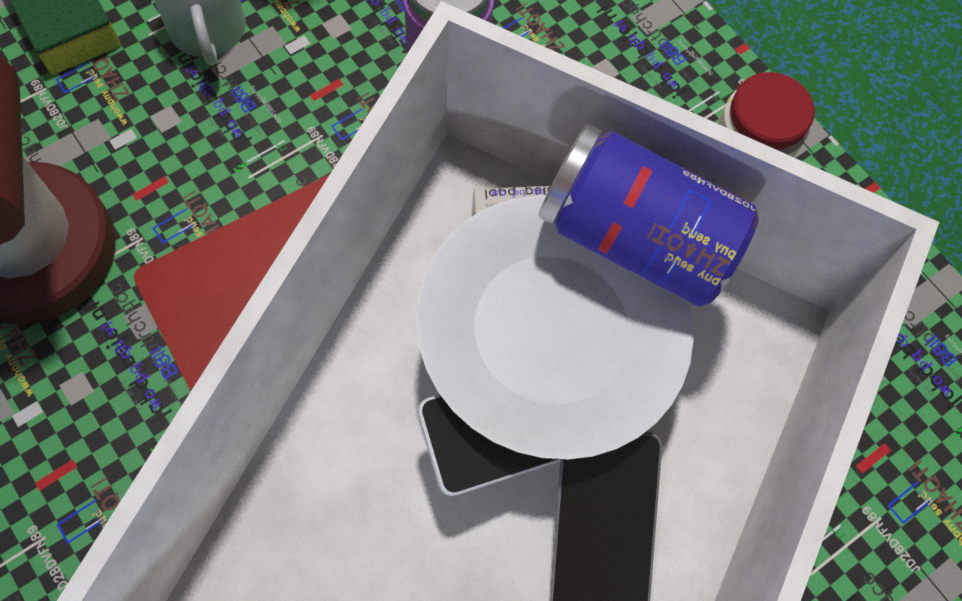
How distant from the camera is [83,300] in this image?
83.2cm

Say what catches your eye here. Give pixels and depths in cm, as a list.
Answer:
- plate (548, 336): 76.4 cm

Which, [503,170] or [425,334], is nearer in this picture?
[425,334]

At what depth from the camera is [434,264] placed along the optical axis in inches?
29.78

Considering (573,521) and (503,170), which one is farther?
(503,170)

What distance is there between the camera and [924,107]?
1.670 m

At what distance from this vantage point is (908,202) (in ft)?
5.258

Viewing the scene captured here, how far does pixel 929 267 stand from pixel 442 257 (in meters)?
0.446

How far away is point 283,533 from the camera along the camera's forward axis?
2.528 ft

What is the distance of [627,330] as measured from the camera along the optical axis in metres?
0.772

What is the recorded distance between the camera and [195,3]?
858 millimetres

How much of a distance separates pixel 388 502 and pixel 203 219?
0.301 m

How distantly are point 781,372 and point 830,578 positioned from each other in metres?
0.170

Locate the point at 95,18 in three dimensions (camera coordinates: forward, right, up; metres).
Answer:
(0.893, -0.348, 0.255)

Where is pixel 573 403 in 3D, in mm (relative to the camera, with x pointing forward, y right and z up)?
(747, 70, -77)

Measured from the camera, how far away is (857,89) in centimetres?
167.7

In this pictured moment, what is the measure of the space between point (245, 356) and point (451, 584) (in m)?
0.247
